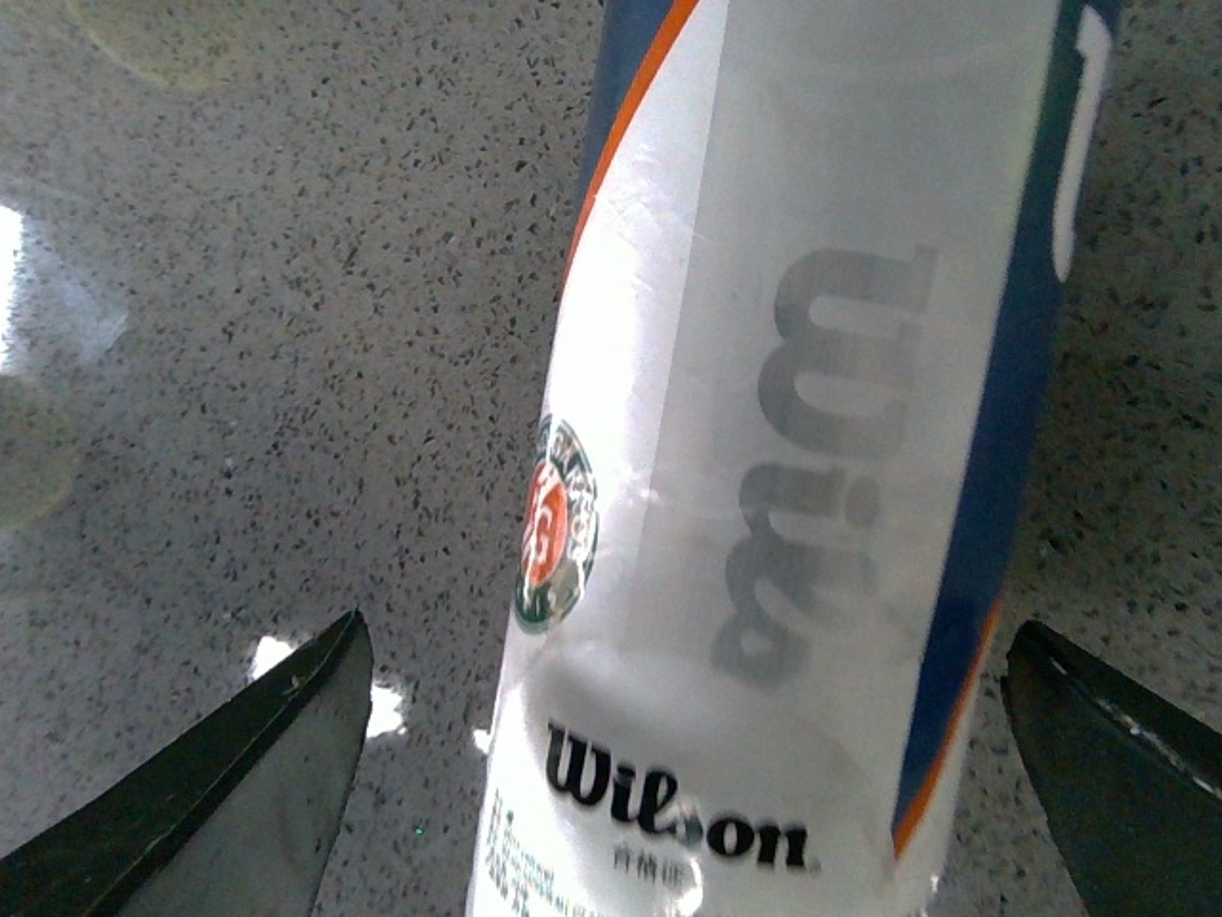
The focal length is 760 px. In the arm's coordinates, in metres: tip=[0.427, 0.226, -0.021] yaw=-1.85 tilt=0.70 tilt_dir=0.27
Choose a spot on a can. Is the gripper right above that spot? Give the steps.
Can: pixel (821, 253)
Going straight down, the gripper lands at: (671, 638)
Error right in the image: about 0.022 m
Error up in the image: about 0.044 m
Image right, in the arm's axes = (cos(yaw), sin(yaw)) = (cos(-1.85), sin(-1.85)) = (-0.276, -0.961)
Image up, in the arm's axes = (-sin(yaw), cos(yaw)) = (0.961, -0.276)
Move = error right * image right + error up * image up = 0.022 * (-0.276, -0.961) + 0.044 * (0.961, -0.276) = (0.036, -0.033) m
New position = tip + move = (0.427, 0.226) + (0.036, -0.033) = (0.463, 0.193) m
Length of the move = sqrt(0.036^2 + (-0.033)^2) = 0.049 m
Lined up (within 0.02 m)? 0.049 >= 0.02, so no
